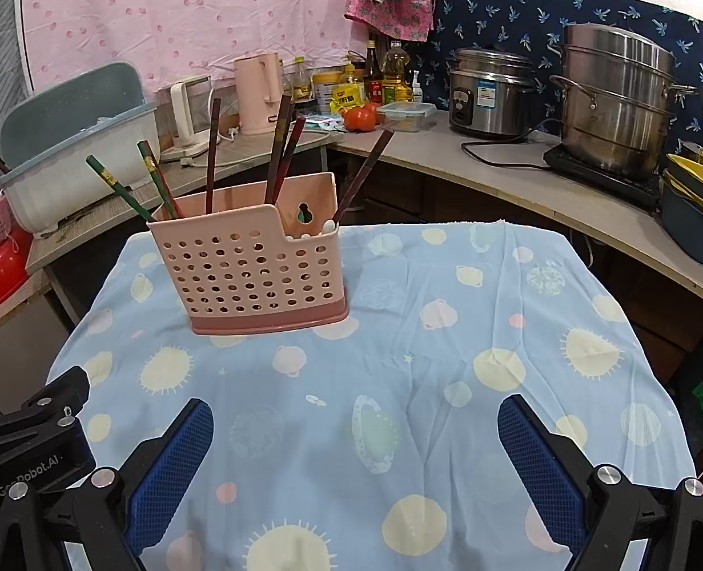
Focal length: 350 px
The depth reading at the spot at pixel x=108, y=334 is 38.2 cm.
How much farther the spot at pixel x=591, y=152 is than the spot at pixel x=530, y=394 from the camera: 31.6 cm.
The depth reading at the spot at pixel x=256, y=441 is 26.9 cm.
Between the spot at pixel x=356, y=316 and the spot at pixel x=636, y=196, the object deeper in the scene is the spot at pixel x=636, y=196.
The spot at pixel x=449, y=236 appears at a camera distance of 47.6 cm.
